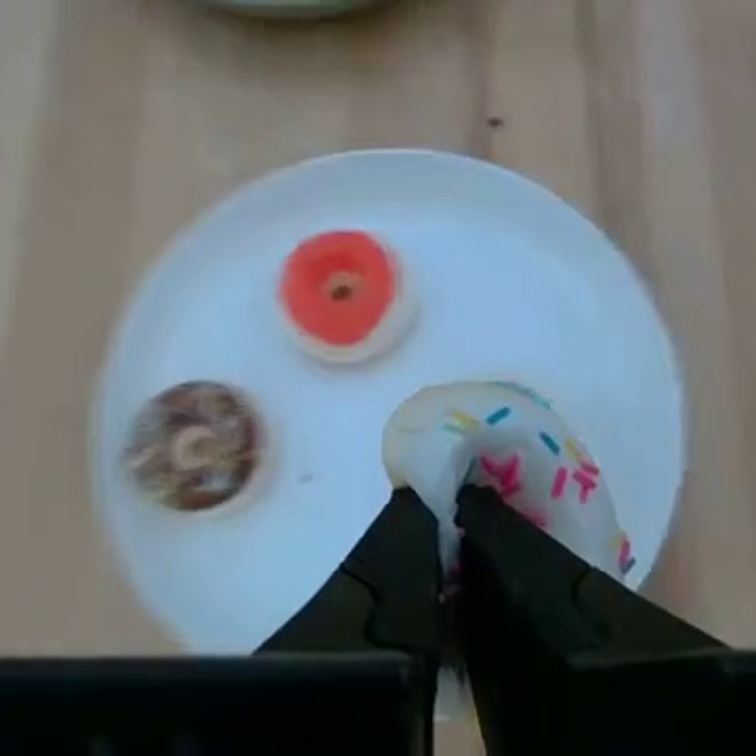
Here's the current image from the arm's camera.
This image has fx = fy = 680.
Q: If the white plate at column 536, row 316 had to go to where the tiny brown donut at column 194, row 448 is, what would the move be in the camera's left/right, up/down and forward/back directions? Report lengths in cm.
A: left by 12.4, down by 4.8, back by 1.9
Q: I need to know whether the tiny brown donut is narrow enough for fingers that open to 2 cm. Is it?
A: No.
